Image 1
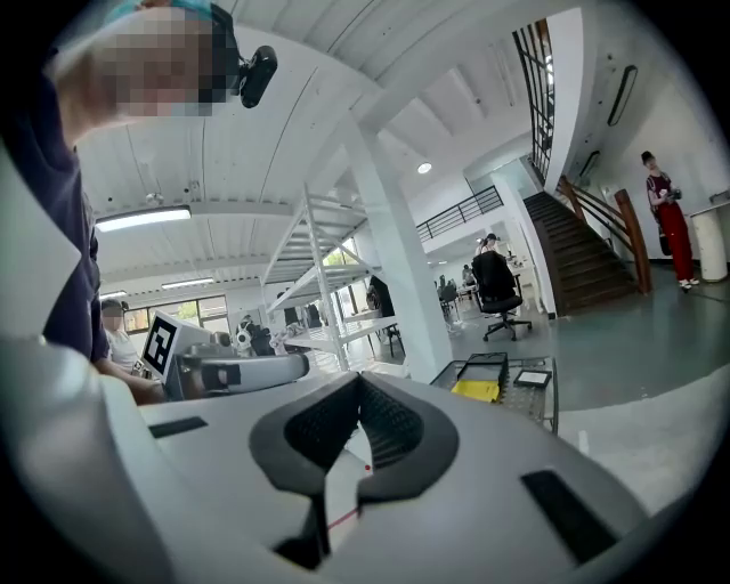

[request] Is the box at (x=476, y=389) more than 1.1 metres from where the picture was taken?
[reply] Nope.
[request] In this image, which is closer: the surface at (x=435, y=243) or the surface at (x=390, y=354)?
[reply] The surface at (x=390, y=354).
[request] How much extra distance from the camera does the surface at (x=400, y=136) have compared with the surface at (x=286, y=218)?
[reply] About 1.50 metres.
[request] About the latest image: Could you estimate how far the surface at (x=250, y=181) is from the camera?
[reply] About 1.67 metres.
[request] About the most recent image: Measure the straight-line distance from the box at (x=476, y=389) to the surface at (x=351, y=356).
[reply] About 2.90 metres.
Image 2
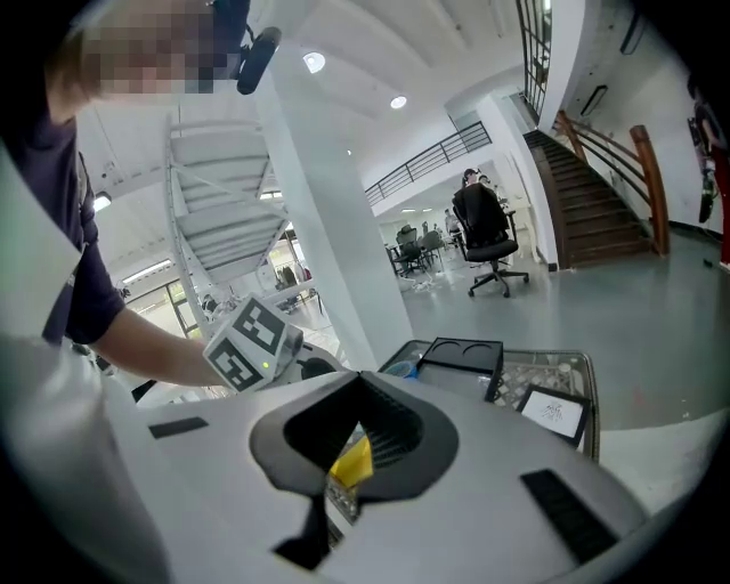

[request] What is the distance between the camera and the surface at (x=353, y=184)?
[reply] About 0.61 metres.
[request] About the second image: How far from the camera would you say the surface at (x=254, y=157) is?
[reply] About 0.81 metres.
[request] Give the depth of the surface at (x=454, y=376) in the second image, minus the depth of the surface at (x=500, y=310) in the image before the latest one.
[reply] -1.43 metres.
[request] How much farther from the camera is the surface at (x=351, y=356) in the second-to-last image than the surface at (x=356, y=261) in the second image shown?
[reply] 2.73 metres.
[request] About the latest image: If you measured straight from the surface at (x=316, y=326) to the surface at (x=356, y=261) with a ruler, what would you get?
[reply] About 2.42 metres.
